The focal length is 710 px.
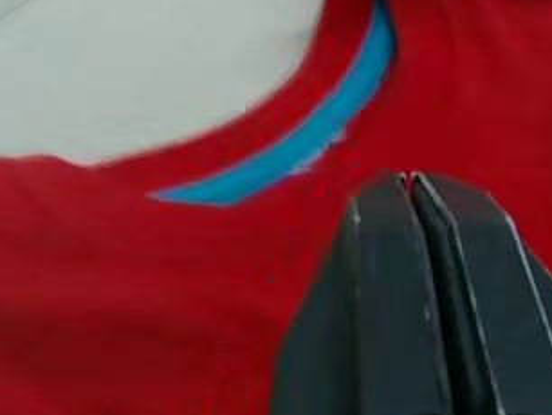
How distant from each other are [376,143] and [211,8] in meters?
0.085

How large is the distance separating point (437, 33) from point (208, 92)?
7.6 cm

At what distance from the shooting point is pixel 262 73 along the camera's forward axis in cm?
21.9

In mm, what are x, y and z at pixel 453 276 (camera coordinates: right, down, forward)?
(17, 7, 68)

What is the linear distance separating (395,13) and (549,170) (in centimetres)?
7.8

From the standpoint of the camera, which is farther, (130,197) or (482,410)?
(130,197)

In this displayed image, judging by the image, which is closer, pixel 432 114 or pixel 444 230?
pixel 444 230

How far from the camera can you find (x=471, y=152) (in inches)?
7.54

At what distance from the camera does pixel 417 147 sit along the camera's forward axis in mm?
195

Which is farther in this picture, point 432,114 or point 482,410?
point 432,114

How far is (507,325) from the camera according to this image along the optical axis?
0.063 meters

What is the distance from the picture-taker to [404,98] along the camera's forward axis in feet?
0.681

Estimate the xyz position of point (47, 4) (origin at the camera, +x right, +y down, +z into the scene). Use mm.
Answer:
(-80, -71, 250)

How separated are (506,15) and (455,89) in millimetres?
41

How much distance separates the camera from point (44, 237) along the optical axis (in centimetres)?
15.6

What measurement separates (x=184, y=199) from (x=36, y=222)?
3.7 centimetres

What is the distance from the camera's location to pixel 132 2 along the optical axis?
0.816 feet

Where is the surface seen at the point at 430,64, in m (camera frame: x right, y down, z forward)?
(0.048, -0.045, 0.217)

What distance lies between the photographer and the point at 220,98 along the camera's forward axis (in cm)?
21.2

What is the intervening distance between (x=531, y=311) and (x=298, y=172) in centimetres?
13.1

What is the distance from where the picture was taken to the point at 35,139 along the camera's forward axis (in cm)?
20.0
